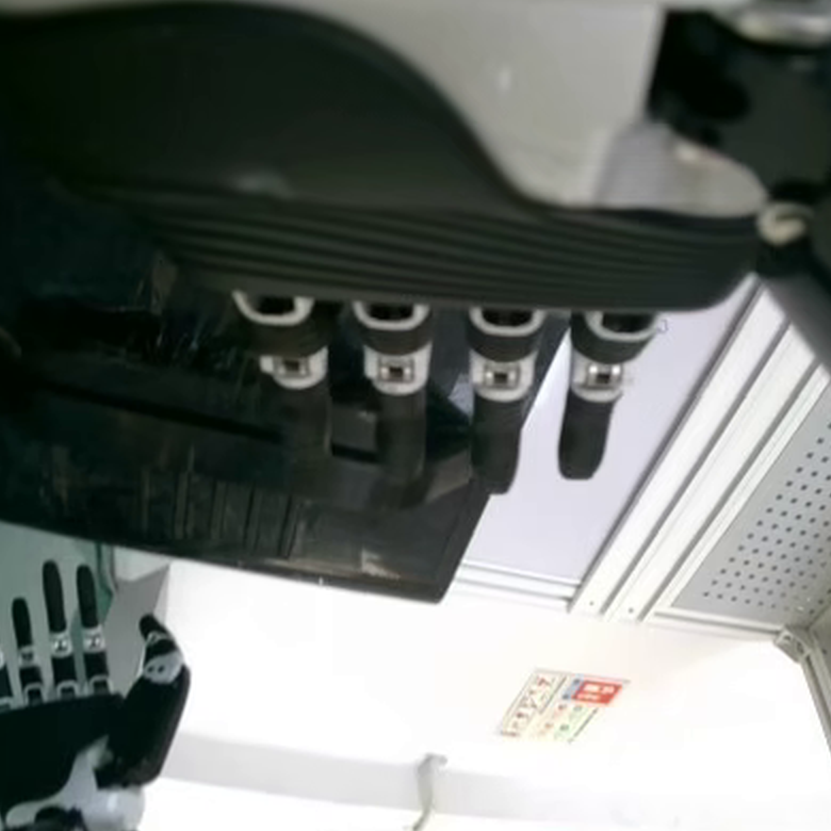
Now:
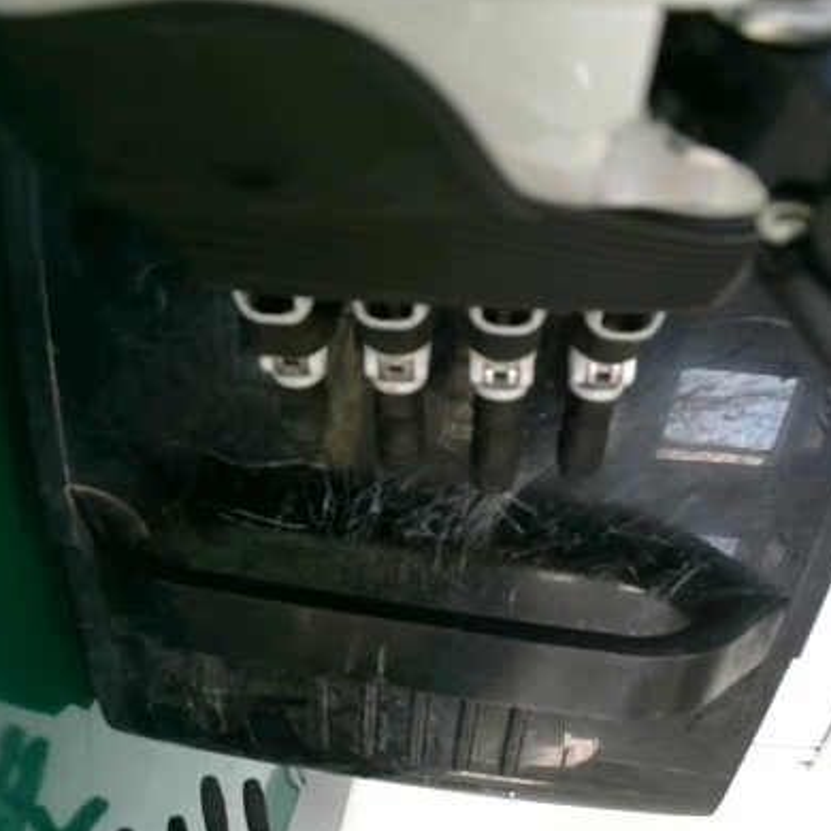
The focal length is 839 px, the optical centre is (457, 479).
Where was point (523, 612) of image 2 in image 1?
[298, 427]
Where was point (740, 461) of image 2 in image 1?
hidden
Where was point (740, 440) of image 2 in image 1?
hidden
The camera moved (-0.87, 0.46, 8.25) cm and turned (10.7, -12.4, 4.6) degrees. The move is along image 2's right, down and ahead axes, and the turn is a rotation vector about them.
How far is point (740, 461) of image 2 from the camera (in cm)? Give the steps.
Same point in image 1: hidden, so can't triangulate
Depth by eye: about 19.5 cm
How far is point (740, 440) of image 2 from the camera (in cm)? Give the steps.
Same point in image 1: hidden, so can't triangulate
Depth by eye: about 19.3 cm
